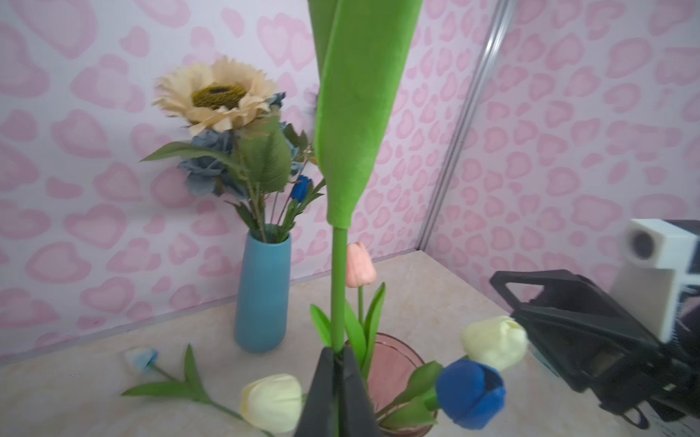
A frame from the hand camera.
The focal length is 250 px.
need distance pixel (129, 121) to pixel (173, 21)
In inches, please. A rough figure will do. Close to 6 inches.
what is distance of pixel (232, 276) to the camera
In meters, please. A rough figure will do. 0.57 meters, roughly.
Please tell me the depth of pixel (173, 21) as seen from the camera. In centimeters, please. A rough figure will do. 35 centimeters, roughly.
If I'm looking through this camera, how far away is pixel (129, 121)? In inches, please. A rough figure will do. The camera is 14 inches from pixel (129, 121).
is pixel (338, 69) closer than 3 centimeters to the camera Nope.
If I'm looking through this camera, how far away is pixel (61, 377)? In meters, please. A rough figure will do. Depth: 0.36 meters.
